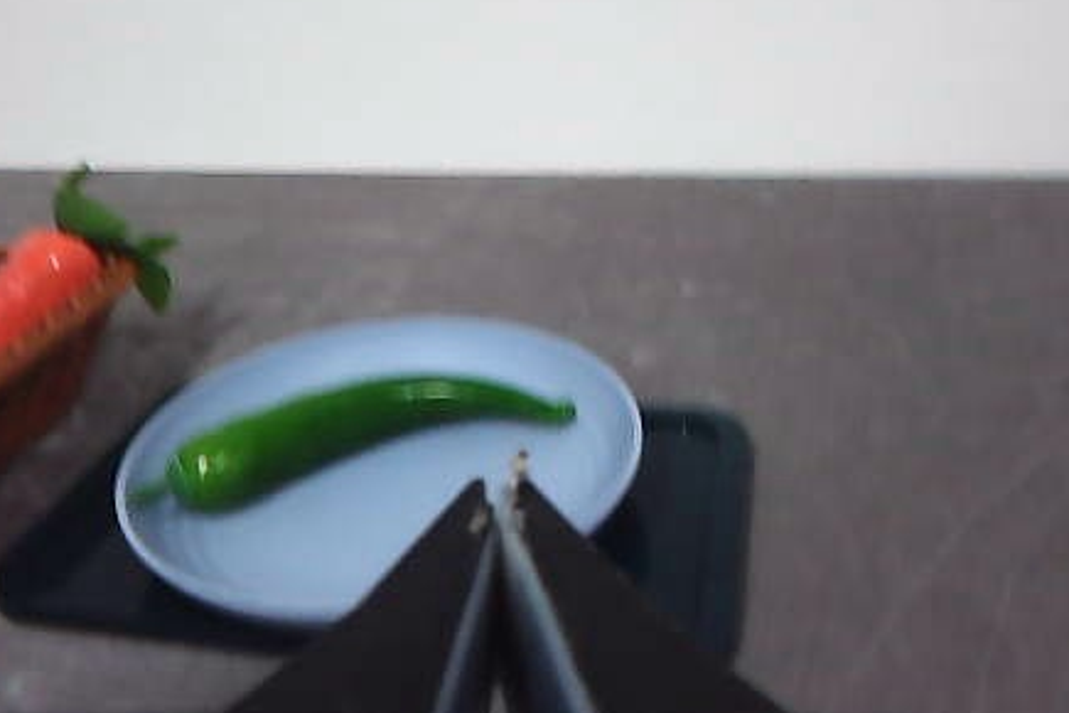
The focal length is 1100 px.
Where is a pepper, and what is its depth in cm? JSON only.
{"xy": [360, 426], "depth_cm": 45.7}
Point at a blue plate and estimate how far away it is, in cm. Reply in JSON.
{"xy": [310, 556], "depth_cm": 40.6}
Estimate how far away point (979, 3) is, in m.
0.662
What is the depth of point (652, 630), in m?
0.093
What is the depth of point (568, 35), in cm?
72.0
